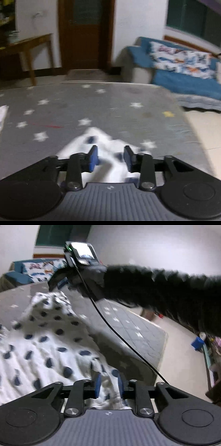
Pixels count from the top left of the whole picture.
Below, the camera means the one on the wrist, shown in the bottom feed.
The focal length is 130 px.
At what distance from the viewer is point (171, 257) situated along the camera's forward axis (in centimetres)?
226.4

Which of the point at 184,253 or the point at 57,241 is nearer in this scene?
the point at 184,253

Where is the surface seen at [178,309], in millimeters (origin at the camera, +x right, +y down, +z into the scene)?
(133, -52, 222)

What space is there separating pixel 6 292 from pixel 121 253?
316.0cm

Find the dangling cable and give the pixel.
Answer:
(117, 333)

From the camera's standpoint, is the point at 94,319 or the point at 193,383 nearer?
the point at 94,319

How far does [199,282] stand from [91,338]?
0.259 meters

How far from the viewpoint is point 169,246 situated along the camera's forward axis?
7.086 feet

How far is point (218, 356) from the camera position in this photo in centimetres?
126.5

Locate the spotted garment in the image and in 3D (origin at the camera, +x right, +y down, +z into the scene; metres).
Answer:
(40, 347), at (-0.127, 0.020, 0.206)

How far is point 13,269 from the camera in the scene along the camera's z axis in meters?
1.352

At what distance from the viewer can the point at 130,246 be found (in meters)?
2.588

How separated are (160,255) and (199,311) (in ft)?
9.903

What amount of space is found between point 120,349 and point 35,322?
0.217 metres

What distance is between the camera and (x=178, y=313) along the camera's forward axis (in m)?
0.228

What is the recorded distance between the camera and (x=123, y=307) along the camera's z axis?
511mm

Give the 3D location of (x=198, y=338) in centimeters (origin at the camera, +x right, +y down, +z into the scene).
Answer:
(144.9, 2.6, 173.8)

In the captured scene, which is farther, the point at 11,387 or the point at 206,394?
the point at 206,394

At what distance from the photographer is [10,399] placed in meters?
0.112
